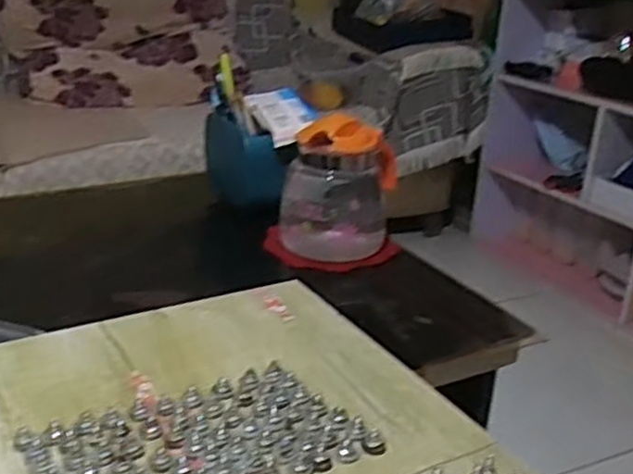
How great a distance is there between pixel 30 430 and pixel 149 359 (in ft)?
0.39

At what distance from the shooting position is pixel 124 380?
0.58 metres

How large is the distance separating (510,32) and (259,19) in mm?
750

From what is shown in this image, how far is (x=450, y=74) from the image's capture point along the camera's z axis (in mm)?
1943

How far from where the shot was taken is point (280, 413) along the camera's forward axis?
541 mm

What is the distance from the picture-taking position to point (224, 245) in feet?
4.13

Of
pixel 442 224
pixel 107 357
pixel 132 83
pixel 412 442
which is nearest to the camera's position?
pixel 412 442

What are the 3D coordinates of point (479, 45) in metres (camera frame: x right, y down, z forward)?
(0.448, -0.526, 2.073)

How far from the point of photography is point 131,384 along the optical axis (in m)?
0.57

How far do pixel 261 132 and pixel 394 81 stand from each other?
840 mm

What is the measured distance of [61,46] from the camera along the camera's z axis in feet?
6.44

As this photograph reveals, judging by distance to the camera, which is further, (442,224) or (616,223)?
(442,224)

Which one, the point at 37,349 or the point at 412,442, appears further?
the point at 37,349

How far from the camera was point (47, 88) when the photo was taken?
1.88 meters

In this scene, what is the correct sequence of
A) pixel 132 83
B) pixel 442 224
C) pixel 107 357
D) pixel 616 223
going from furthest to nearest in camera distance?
pixel 442 224
pixel 132 83
pixel 616 223
pixel 107 357

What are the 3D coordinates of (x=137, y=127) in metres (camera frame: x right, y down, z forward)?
(-0.416, -0.255, 1.718)

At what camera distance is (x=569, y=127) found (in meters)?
1.82

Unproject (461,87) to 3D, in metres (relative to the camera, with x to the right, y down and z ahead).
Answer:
(0.381, -0.394, 1.983)

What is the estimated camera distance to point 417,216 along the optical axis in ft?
6.99

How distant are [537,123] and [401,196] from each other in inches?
16.04

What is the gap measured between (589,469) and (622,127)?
2.669ft

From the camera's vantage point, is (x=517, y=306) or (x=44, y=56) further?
(x=517, y=306)

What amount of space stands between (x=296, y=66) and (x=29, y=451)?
1.81 metres
